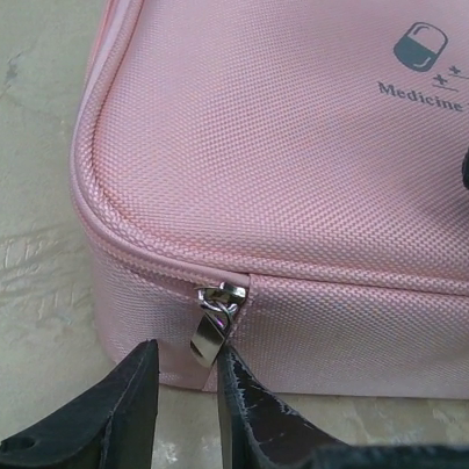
gap fingertips the pill logo:
0.157 metres
